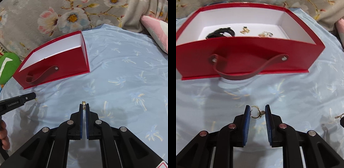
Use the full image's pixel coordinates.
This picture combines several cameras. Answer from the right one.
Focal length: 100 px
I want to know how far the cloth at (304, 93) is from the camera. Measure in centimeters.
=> 20.5
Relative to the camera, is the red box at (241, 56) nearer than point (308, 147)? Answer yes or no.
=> No
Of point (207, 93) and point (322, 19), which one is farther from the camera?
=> point (322, 19)
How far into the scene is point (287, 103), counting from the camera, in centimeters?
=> 18.6
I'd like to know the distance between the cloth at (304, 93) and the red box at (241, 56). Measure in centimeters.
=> 15.8
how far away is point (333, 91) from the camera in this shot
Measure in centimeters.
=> 22.8
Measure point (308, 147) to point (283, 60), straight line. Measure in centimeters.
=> 16.3
